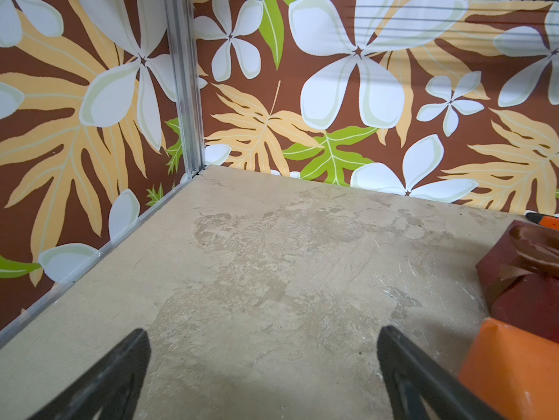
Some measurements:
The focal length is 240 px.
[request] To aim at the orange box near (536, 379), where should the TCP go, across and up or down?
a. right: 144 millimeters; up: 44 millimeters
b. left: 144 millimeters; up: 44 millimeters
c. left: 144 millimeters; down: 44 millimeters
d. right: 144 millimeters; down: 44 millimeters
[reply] d. right: 144 millimeters; down: 44 millimeters
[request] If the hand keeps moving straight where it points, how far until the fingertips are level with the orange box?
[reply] 10 millimeters
